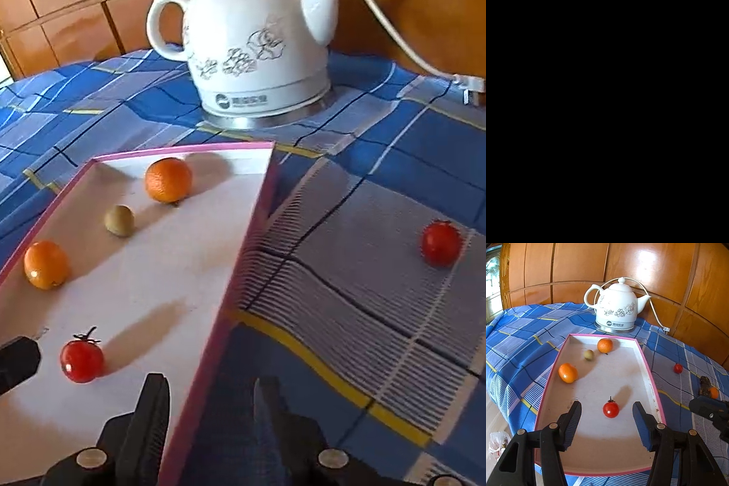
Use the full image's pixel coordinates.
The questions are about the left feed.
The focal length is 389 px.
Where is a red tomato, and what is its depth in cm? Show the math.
Pixel: (81, 360)
Edge pixels: (73, 337), (89, 381)
Size in pixels = √((89 - 73)² + (381 - 337)²) = 47 px
Real size ≈ 2.7 cm
Distance = focal length · real size / size in pixels = 389 · 2.7 / 47 = 22.3 cm
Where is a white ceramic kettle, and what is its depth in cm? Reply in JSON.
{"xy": [256, 43], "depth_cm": 30.7}
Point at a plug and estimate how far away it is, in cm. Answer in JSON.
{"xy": [470, 83], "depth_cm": 31.7}
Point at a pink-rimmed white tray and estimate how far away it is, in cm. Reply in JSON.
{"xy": [244, 240], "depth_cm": 22.7}
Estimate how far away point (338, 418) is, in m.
0.178
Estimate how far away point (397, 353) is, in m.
0.192
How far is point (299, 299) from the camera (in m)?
0.224
